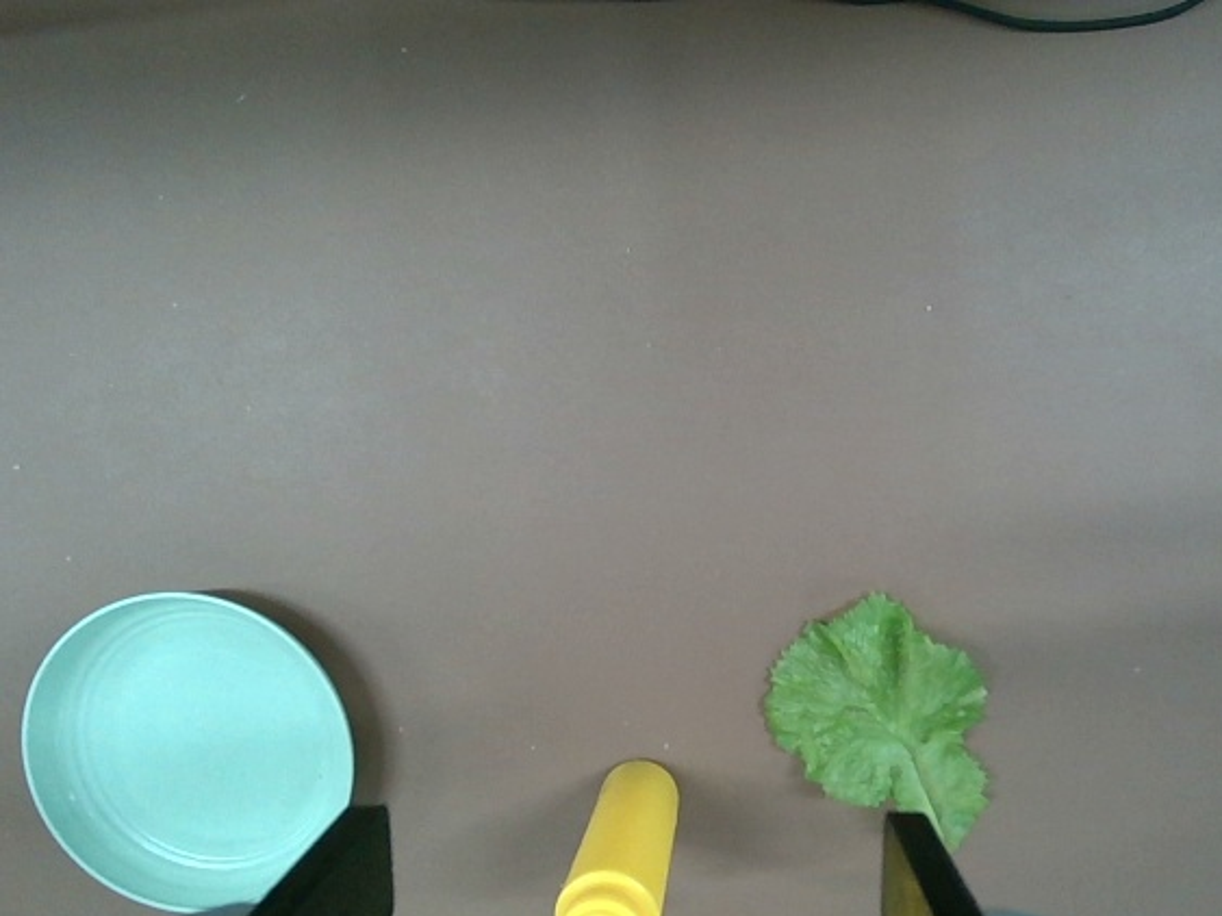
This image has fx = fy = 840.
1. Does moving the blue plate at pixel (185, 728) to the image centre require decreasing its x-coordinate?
no
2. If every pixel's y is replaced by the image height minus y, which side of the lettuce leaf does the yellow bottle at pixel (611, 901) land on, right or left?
left
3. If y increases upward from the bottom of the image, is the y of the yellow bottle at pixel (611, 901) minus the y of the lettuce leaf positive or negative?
negative
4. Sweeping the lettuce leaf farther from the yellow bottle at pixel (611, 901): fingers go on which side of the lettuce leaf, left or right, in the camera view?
left
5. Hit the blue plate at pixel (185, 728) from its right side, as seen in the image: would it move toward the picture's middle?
no
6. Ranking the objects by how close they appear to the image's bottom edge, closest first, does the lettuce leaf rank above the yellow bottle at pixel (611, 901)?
no
